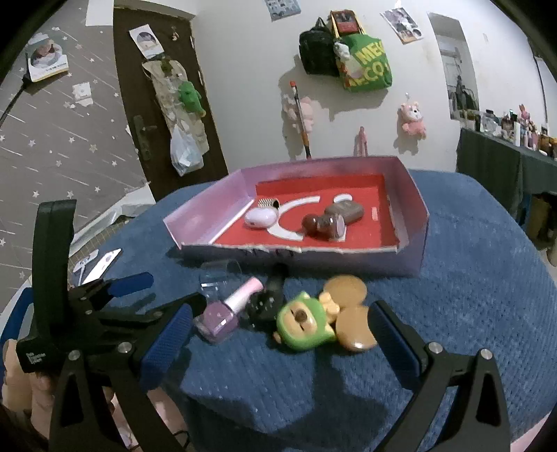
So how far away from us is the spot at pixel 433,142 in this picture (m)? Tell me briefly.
Around 1.074 metres.
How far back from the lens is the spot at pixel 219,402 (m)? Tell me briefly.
0.124 metres from the camera.
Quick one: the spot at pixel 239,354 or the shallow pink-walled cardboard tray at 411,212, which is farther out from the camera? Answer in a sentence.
My answer is the shallow pink-walled cardboard tray at 411,212.
